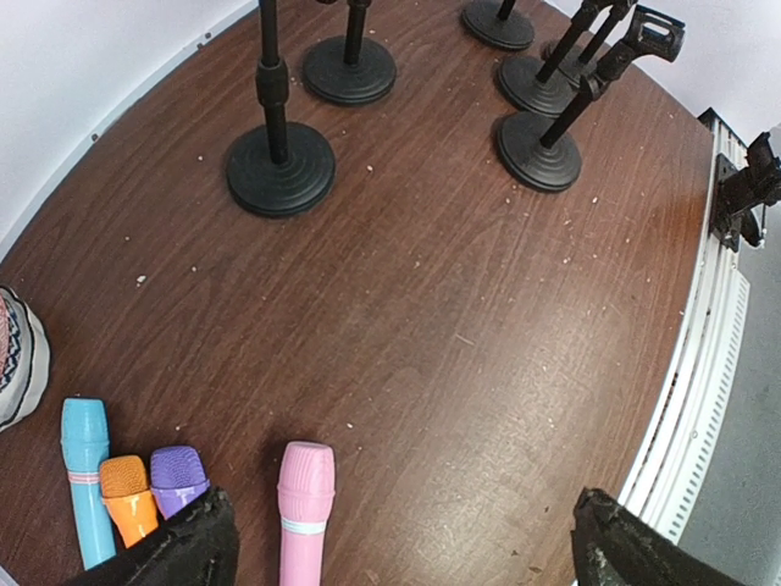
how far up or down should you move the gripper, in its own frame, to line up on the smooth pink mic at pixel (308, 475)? down: 146 mm
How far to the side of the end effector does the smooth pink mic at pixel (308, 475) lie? left: 73 mm
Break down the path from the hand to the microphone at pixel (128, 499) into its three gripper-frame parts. left: 214 mm, down: 152 mm and forward: 97 mm
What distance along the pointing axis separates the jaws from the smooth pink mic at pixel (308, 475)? 143 mm
